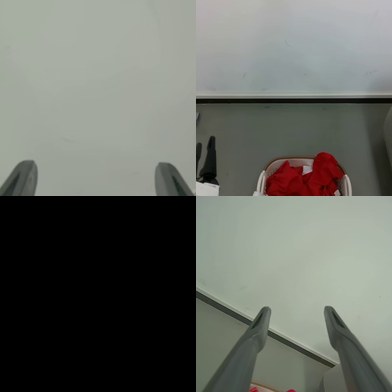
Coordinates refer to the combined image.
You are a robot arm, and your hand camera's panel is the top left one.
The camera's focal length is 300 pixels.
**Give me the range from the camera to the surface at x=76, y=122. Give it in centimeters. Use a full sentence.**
The distance between the lens and the surface at x=76, y=122 is 67.9 centimetres.

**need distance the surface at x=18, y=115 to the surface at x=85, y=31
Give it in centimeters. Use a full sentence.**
The 3D distance between the surface at x=18, y=115 and the surface at x=85, y=31 comes to 24.2 centimetres.

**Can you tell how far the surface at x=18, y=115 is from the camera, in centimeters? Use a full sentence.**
Relative to the camera, the surface at x=18, y=115 sits at a depth of 68.7 centimetres.

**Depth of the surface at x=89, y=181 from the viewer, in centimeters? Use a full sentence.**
In camera coordinates, the surface at x=89, y=181 has a depth of 73.6 centimetres.

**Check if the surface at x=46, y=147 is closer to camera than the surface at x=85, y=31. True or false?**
False.

